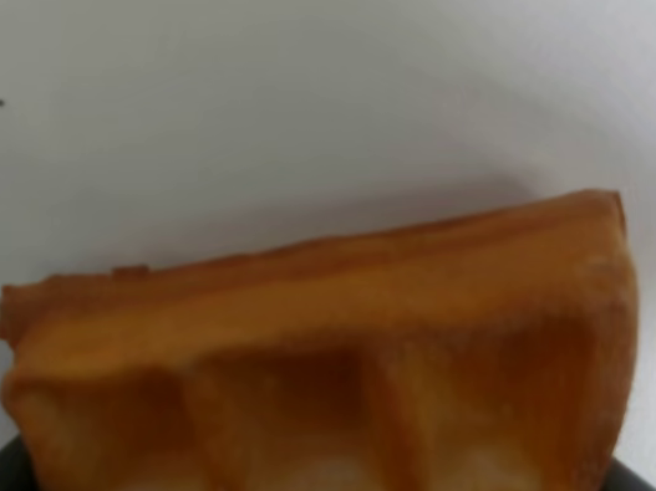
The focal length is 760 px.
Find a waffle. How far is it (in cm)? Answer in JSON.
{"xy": [328, 392], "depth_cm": 8.8}
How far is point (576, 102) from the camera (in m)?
0.10
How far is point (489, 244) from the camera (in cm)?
8.8
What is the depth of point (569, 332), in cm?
8.2
